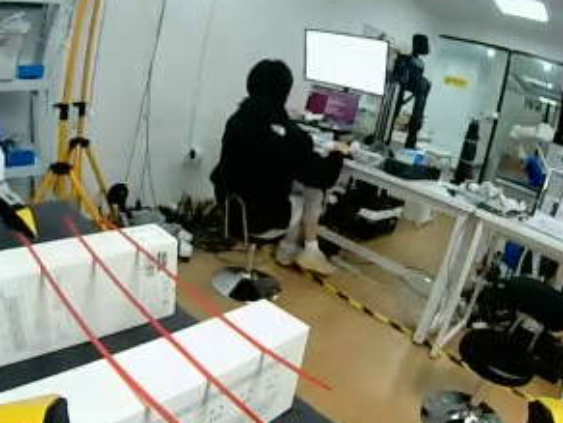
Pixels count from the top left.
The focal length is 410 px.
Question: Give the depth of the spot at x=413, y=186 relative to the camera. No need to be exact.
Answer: The scene depth at the spot at x=413, y=186 is 1.8 m.

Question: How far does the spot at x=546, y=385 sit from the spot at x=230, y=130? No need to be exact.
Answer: A string stretched from the spot at x=230, y=130 to the spot at x=546, y=385 would measure 2.0 m.

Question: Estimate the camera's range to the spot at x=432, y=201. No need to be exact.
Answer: The spot at x=432, y=201 has a depth from the camera of 1.7 m.

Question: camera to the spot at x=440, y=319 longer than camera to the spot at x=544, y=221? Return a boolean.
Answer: true

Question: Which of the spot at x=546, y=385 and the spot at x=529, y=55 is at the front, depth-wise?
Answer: Between the spot at x=546, y=385 and the spot at x=529, y=55, the one more in the foreground is the spot at x=546, y=385.

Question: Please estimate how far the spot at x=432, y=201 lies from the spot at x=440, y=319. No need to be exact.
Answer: Taking depth into account, the spot at x=432, y=201 and the spot at x=440, y=319 are 0.7 m apart.

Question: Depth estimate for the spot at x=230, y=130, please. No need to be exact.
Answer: In camera coordinates, the spot at x=230, y=130 has a depth of 1.8 m.

